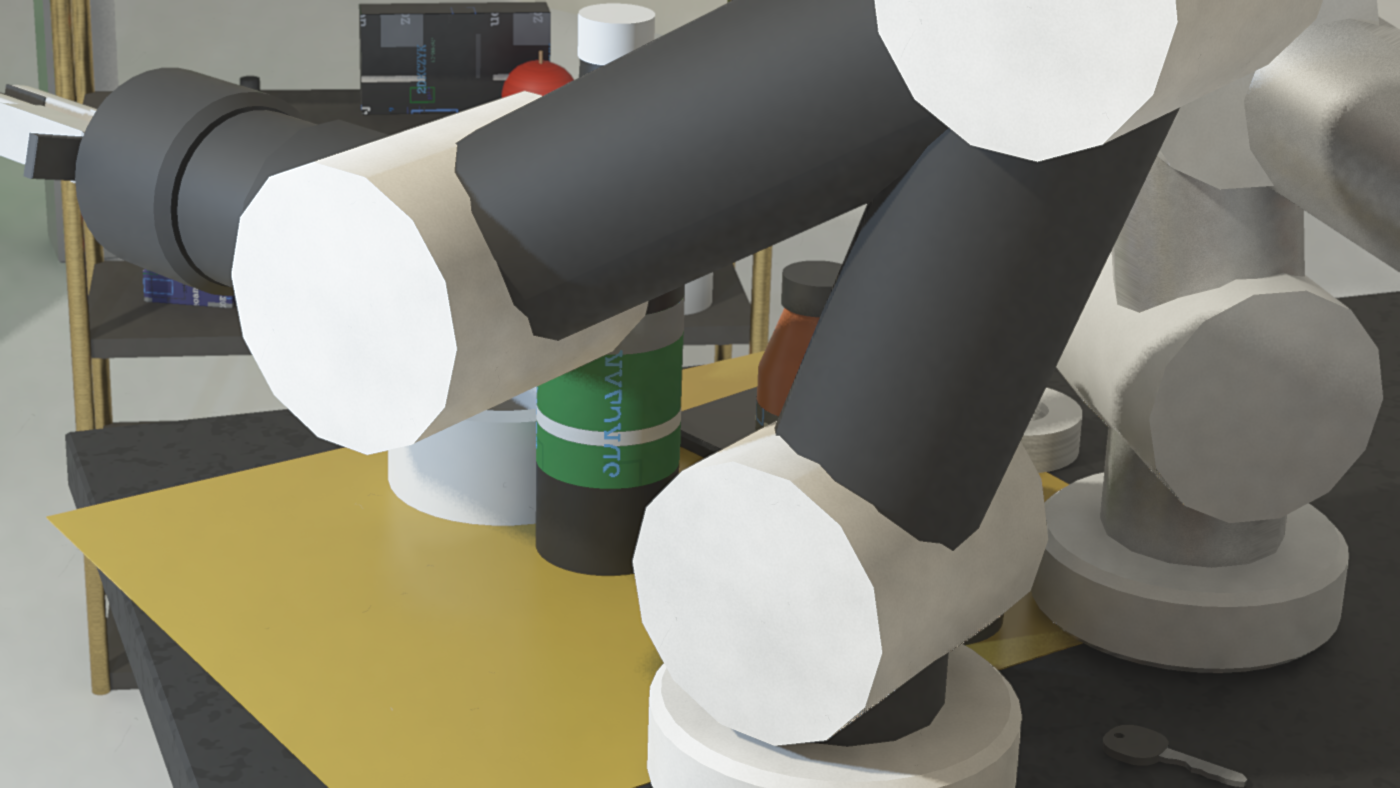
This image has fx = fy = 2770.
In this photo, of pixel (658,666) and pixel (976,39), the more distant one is pixel (658,666).
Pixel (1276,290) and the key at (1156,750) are 18 centimetres apart.
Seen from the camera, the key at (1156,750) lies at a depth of 102 centimetres.
